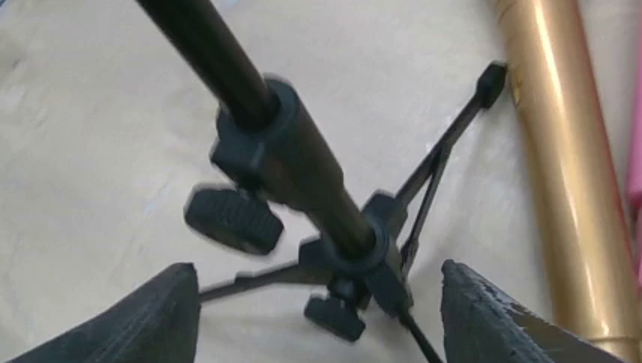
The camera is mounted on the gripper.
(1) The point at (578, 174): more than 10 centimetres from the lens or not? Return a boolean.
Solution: true
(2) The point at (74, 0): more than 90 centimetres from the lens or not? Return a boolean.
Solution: false
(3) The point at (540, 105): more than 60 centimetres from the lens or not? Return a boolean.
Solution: false
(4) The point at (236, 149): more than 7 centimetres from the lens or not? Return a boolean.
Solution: true
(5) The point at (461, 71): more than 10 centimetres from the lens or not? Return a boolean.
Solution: true
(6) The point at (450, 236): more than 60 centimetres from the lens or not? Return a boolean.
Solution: false
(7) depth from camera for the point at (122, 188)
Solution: 34.2 centimetres
